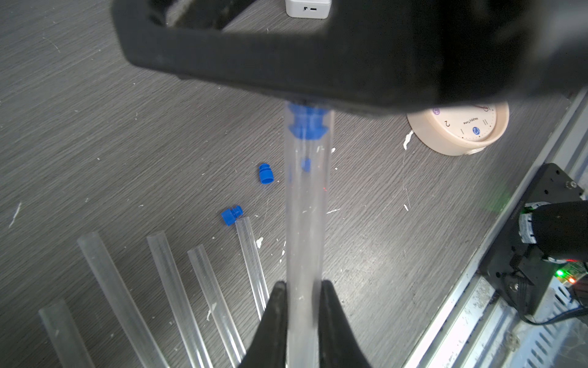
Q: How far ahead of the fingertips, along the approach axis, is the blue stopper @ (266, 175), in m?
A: 0.154 m.
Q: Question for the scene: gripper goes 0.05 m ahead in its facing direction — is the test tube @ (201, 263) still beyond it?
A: Yes.
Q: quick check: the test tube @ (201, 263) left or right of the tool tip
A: Left.
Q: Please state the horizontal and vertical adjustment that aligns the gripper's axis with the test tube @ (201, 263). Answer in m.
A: Left: 0.099 m and down: 0.080 m.
